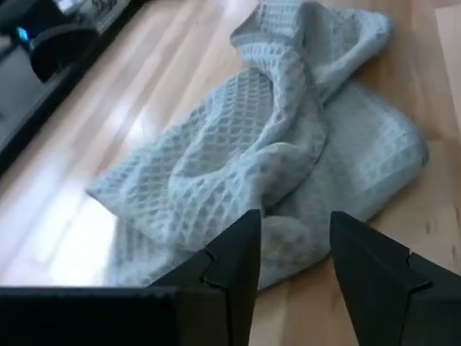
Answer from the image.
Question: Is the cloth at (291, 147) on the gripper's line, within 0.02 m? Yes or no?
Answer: yes

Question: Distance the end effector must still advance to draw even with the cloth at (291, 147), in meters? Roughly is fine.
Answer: 0.08

